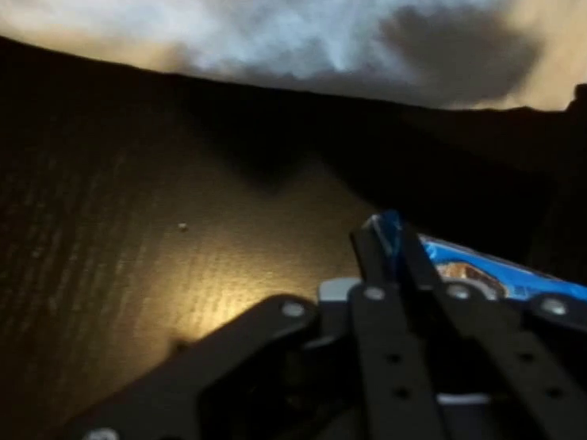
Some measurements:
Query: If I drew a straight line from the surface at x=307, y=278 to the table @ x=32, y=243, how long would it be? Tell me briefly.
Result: distance from the surface at x=307, y=278 to the table @ x=32, y=243 is roughly 131mm
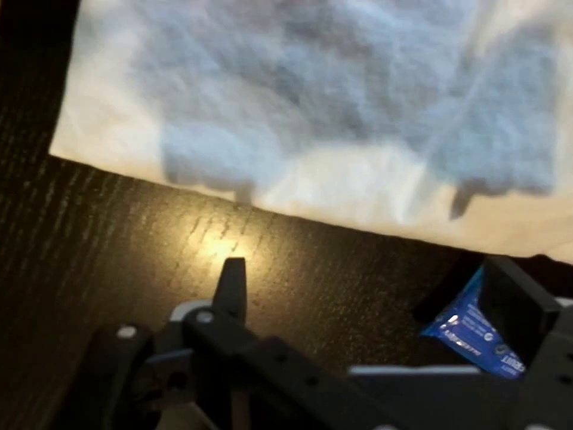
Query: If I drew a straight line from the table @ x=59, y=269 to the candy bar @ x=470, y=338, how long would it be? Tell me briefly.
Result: distance from the table @ x=59, y=269 to the candy bar @ x=470, y=338 is roughly 211mm
